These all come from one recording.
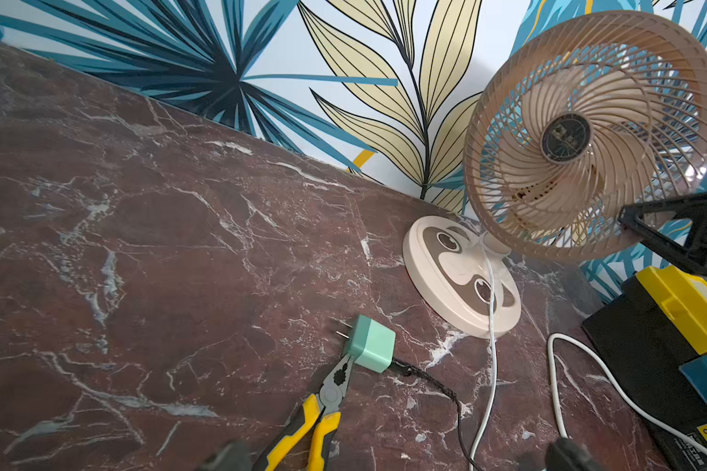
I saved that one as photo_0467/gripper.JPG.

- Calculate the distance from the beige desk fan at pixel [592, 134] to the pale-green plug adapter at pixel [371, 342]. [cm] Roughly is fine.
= 33
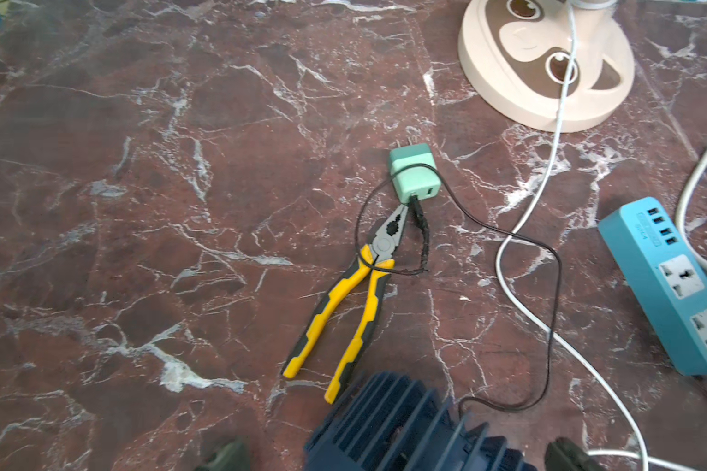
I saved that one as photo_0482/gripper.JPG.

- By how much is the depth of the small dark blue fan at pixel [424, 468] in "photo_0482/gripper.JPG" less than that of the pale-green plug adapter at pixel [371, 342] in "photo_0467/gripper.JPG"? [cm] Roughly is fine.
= 17
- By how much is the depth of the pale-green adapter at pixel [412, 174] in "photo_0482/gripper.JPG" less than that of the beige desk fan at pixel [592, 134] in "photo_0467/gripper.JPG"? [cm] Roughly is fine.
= 5
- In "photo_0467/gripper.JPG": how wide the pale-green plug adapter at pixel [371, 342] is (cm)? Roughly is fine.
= 5
